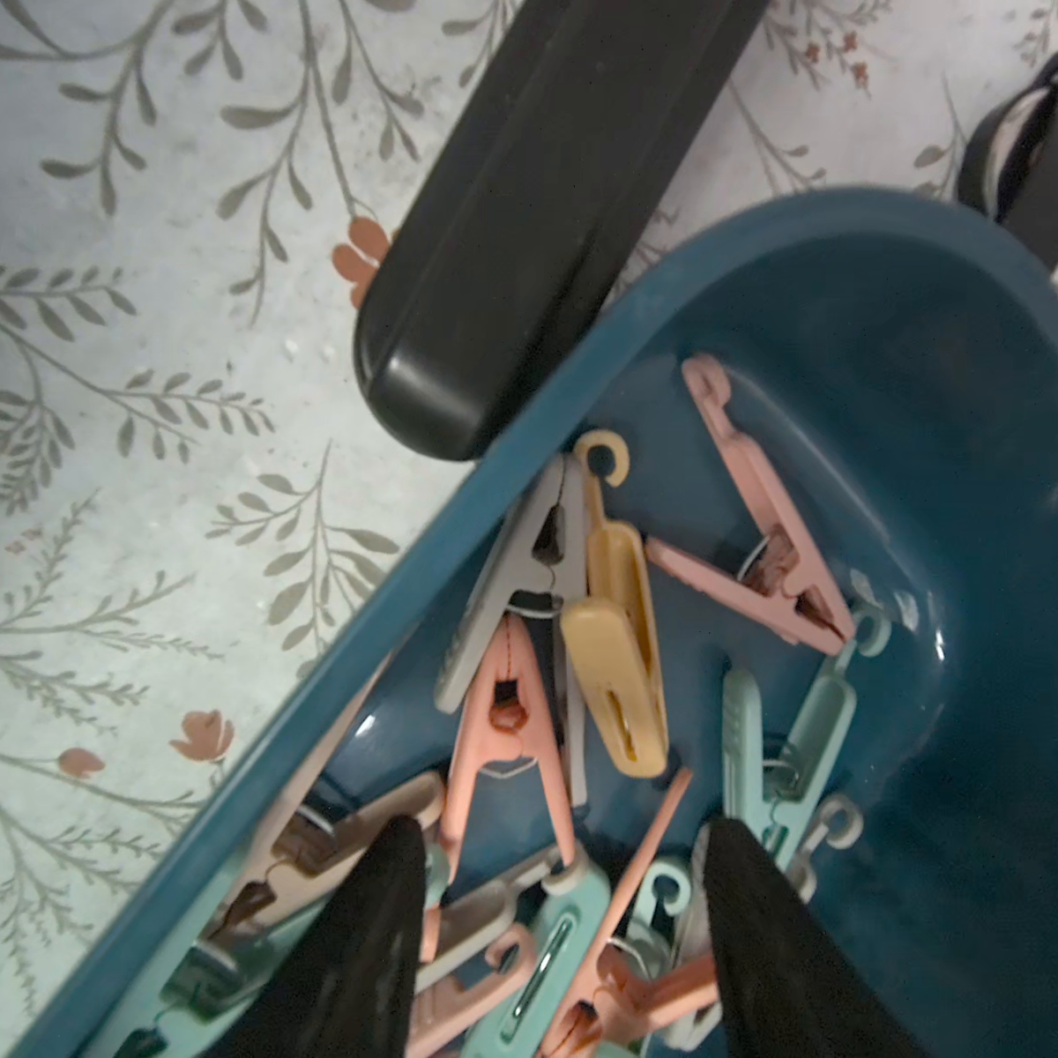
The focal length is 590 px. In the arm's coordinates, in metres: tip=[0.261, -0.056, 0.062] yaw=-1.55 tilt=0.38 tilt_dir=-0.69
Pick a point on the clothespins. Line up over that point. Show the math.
Clothespins: pixel (513, 724)
Where the gripper would land: (525, 728)
Gap right in the image ≈ -0.002 m
Gap up in the image ≈ 0.000 m
Image right, in the arm's axes = (cos(yaw), sin(yaw)) = (cos(-1.55), sin(-1.55)) = (0.021, -1.000)
Image up, in the arm's axes = (-sin(yaw), cos(yaw)) = (1.000, 0.021)
Move = gap right × image right + gap up × image up = -0.002 × (0.021, -1.000) + 0.000 × (1.000, 0.021) = (0.000, 0.002) m
Goal = tip + move = (0.261, -0.056) + (0.000, 0.002) = (0.261, -0.054) m
Distance to move = √(0.000² + 0.002²) = 0.002 m
Lined up already (within 0.02 m)? 0.002 < 0.02, so yes
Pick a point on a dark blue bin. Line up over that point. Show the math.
Dark blue bin: pixel (1054, 512)
Where the gripper would land: (525, 728)
Gap right in the image ≈ 0.101 m
Gap up in the image ≈ 0.048 m
Image right, in the arm's axes = (cos(yaw), sin(yaw)) = (cos(-1.55), sin(-1.55)) = (0.021, -1.000)
Image up, in the arm's axes = (-sin(yaw), cos(yaw)) = (1.000, 0.021)
Move = gap right × image right + gap up × image up = 0.101 × (0.021, -1.000) + 0.048 × (1.000, 0.021) = (0.050, -0.100) m
Goal = tip + move = (0.261, -0.056) + (0.050, -0.100) = (0.311, -0.156) m
Distance to move = √(0.050² + (-0.100)²) = 0.112 m
Lined up already (within 0.02 m)? 0.112 ≥ 0.02, so no
